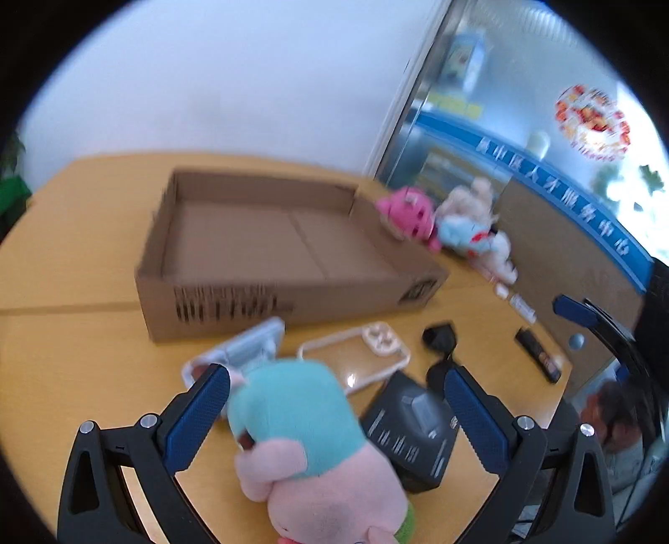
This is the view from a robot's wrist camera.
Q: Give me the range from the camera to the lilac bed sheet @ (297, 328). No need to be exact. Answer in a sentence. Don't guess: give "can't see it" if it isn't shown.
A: can't see it
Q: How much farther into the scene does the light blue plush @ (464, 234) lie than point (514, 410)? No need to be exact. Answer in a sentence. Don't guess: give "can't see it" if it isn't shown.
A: Relative to the camera, the light blue plush @ (464, 234) is deeper than point (514, 410) by 29 cm.
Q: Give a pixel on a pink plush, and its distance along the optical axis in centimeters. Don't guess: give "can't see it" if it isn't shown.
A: (410, 214), 62 cm
